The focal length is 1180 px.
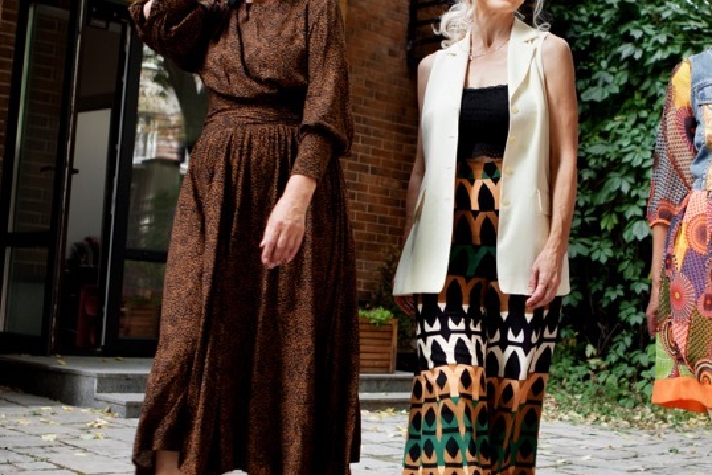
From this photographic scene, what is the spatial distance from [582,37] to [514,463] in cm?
780

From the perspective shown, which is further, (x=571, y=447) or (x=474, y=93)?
(x=571, y=447)

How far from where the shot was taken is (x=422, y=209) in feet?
10.3

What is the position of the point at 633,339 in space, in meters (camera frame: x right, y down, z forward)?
(2.37, 0.87, 9.95)

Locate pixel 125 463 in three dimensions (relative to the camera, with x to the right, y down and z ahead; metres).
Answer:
(-0.98, 0.97, 5.18)

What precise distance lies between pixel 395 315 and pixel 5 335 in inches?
110

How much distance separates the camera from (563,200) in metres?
3.11

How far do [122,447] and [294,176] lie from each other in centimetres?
314

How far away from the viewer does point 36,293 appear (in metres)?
7.75

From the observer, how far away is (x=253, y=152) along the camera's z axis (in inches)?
116

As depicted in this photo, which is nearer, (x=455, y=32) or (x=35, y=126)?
(x=455, y=32)

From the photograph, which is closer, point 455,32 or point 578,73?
point 455,32

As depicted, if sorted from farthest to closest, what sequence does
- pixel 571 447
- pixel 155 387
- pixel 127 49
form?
1. pixel 127 49
2. pixel 571 447
3. pixel 155 387

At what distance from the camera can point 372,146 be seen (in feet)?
32.2

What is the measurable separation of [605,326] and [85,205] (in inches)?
178

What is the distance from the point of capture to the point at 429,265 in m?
3.09

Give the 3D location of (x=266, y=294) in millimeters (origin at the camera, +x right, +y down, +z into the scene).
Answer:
(-216, 138, 2910)

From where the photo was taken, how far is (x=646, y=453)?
6.80 m

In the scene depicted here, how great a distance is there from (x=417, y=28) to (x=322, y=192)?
7325mm

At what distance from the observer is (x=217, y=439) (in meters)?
2.85

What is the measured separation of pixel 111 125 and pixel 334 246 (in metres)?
5.42

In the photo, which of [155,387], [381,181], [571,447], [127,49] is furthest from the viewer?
[381,181]

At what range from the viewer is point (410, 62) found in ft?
33.1
